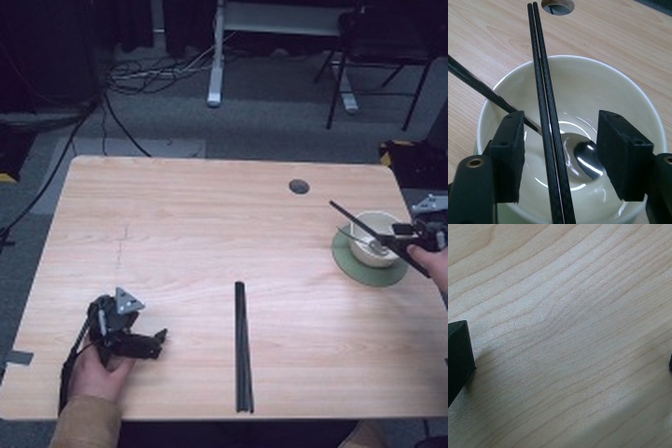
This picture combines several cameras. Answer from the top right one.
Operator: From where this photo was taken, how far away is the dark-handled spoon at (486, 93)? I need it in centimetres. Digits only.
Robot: 13.1
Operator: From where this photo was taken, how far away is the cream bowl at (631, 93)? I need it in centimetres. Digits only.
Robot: 15.6
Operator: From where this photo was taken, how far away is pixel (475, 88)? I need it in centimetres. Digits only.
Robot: 12.7
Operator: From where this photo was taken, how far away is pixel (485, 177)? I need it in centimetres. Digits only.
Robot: 5.9
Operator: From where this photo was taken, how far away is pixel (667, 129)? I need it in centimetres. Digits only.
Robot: 22.4
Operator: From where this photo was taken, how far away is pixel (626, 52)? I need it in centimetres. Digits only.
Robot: 27.1
